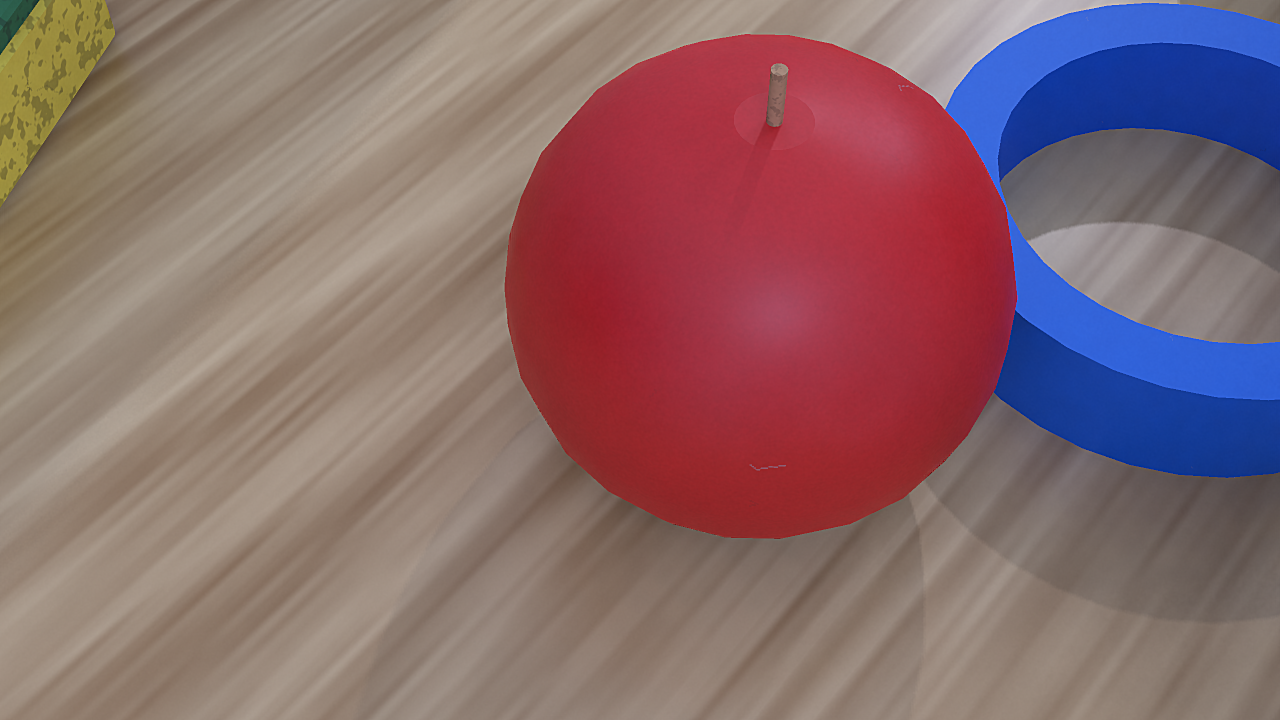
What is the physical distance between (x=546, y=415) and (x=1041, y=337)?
0.294ft

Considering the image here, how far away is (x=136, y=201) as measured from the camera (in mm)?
339

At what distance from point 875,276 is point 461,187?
127 mm

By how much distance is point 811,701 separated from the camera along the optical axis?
0.898ft

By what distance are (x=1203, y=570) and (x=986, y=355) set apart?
0.221 ft

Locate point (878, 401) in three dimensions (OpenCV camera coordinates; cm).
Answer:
(3.5, 0.6, 24.2)

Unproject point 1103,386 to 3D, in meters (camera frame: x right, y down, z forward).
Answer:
(0.080, 0.005, 0.289)

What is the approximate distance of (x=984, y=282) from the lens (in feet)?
0.822

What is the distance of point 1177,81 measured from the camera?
1.122 feet

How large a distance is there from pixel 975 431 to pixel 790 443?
75 millimetres

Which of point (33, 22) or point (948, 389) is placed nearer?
point (948, 389)

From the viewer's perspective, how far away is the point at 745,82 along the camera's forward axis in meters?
0.252

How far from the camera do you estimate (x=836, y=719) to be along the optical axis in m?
0.272

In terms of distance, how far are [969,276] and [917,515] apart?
0.063 metres

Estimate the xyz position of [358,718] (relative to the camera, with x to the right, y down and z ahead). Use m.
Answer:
(-0.046, 0.058, 0.271)

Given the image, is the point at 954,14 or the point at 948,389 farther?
the point at 954,14

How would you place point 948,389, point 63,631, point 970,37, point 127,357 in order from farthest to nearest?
point 970,37
point 127,357
point 63,631
point 948,389

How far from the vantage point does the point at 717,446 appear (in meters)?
0.244

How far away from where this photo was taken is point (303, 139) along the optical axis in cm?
35.0

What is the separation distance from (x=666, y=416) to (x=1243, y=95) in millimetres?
165

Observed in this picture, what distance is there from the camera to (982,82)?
1.072 ft

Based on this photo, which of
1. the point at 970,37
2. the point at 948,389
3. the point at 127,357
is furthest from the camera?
the point at 970,37
